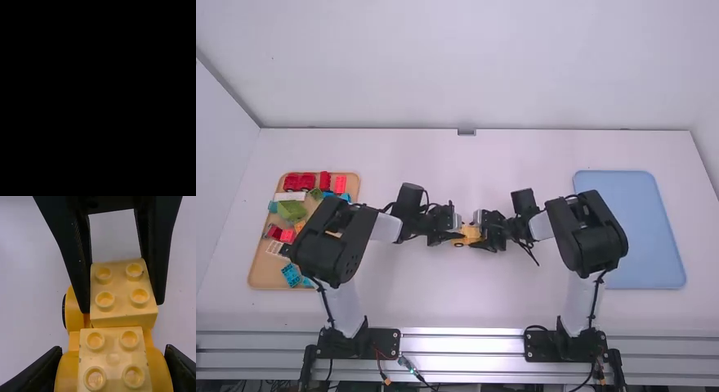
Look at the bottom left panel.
1. the taxi at 158,373 less than 1 cm from the end effector fingertips
True or false?
False
